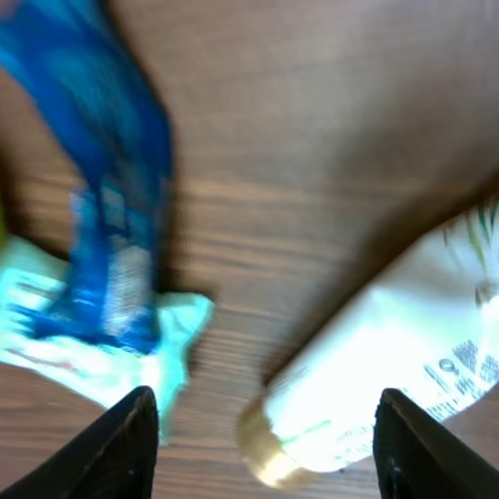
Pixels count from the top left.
Approaching the white tube to sweep it apart from the blue wrapper: come at it from the right or left, in camera terms?

left

From the camera's view, which side of the blue wrapper should I push, left or right, to slide it toward the white tube?

left

